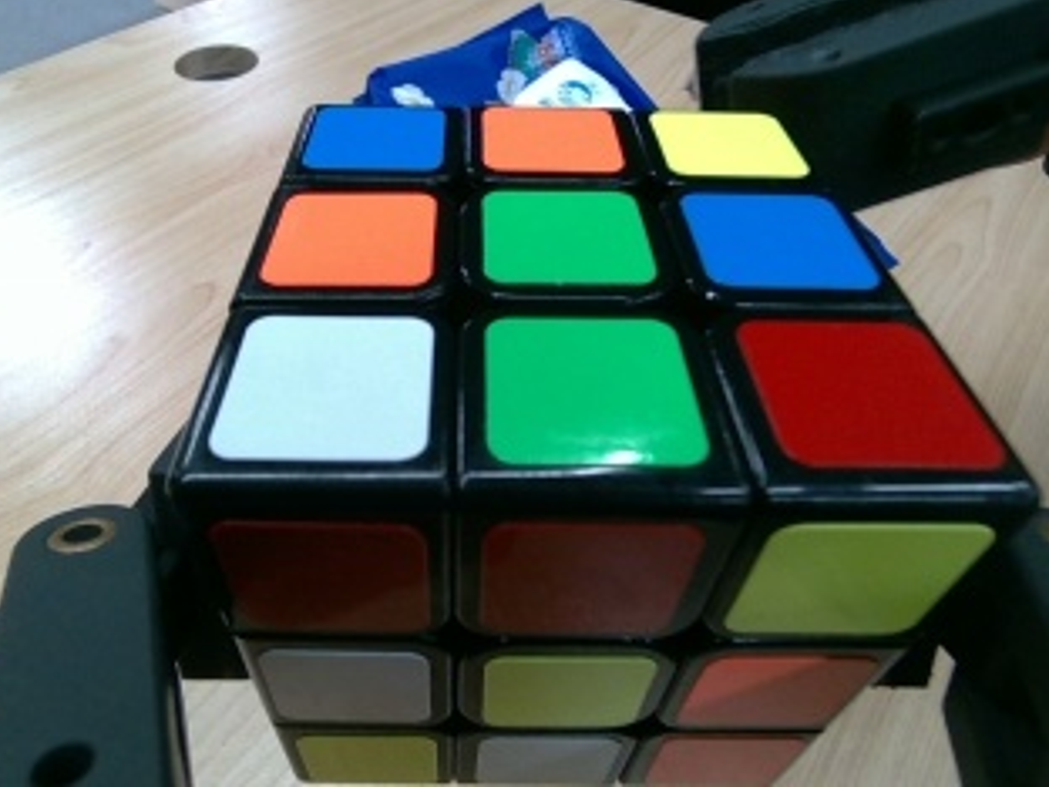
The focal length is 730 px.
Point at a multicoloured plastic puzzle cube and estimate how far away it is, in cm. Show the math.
Position in the image: (600, 479)
Edges: (187, 441), (1014, 455)
Span in the image = sqrt((1014 - 187)^2 + (455 - 441)^2) = 827 px
Physical span: about 7.3 cm
Depth = focal length * physical span / span in the image = 730 * 7.3 / 827 = 6.4 cm
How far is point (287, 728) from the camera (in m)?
0.09
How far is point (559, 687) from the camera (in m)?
0.08
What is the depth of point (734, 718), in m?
0.09
